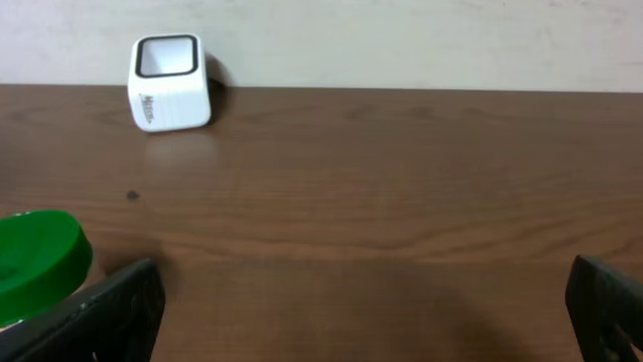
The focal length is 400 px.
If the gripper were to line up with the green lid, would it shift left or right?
left
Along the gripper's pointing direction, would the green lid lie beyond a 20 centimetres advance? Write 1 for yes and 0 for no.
0
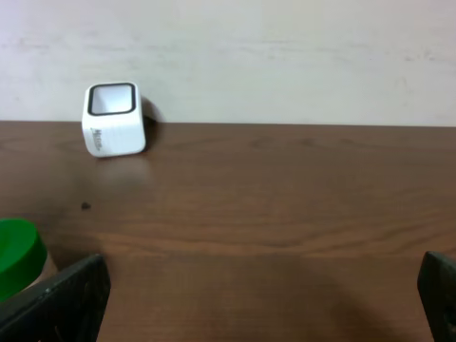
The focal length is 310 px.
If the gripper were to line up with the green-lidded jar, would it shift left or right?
left
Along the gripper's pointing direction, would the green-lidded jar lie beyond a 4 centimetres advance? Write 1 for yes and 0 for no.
1
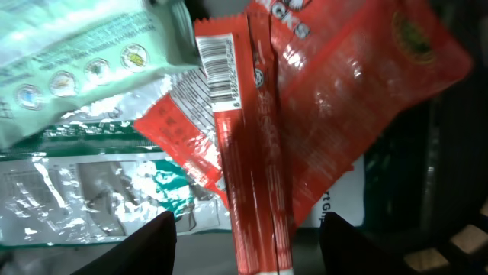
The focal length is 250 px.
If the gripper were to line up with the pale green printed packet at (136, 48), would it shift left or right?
left
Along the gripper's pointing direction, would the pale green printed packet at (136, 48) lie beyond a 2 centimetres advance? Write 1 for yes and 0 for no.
1
